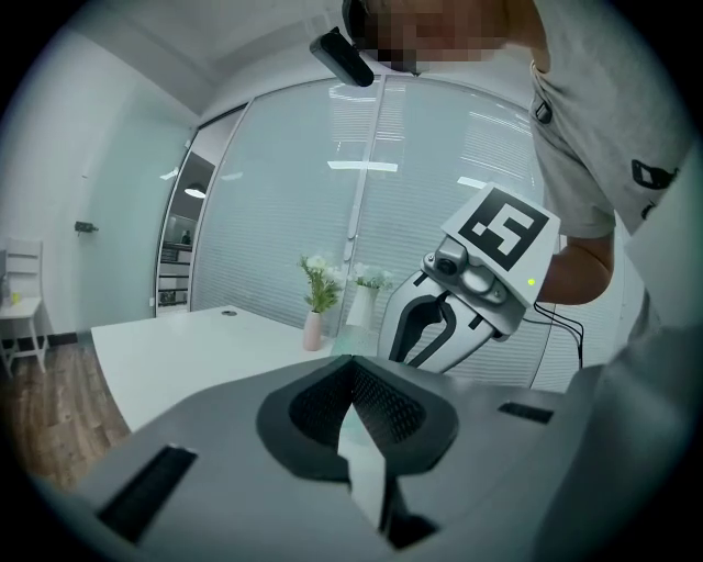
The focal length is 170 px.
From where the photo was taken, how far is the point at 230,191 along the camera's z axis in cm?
82.1

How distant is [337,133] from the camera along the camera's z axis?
694 mm

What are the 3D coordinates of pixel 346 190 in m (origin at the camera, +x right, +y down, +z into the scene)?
(-0.025, -0.394, 0.684)

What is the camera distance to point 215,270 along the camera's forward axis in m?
0.834

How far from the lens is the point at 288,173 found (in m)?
0.741

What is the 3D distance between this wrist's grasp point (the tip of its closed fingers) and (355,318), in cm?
40.3

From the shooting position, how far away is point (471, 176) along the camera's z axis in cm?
58.3

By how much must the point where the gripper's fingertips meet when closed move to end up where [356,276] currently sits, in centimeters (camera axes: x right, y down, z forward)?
(0.5, -6.1, 38.1)

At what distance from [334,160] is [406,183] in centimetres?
36.3

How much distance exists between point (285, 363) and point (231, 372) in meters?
0.146

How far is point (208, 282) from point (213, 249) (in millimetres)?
212

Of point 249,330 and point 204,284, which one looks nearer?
point 249,330

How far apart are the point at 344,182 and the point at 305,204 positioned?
0.204m

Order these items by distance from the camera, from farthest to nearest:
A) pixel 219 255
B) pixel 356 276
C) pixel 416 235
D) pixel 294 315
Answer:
pixel 219 255, pixel 294 315, pixel 416 235, pixel 356 276

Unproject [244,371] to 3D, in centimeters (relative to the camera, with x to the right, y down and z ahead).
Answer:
(-26.4, 22.8, 33.2)

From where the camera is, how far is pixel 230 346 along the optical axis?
40.8 cm

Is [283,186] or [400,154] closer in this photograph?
[400,154]

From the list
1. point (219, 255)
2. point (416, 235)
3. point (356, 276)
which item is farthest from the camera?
point (219, 255)

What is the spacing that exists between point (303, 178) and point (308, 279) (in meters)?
0.500

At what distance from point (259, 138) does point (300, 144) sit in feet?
1.183

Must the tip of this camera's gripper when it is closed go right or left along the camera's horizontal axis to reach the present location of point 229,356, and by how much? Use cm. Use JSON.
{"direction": "left", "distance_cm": 34.1}

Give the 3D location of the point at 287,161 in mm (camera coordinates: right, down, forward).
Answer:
(-347, -628, 745)

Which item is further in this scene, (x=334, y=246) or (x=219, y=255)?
(x=219, y=255)

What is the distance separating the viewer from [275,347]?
0.486 m

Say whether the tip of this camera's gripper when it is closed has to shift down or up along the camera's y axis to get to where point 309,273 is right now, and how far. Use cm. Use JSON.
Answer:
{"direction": "up", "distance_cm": 7.0}

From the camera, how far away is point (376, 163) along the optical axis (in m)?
0.660

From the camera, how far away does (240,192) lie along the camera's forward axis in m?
0.803
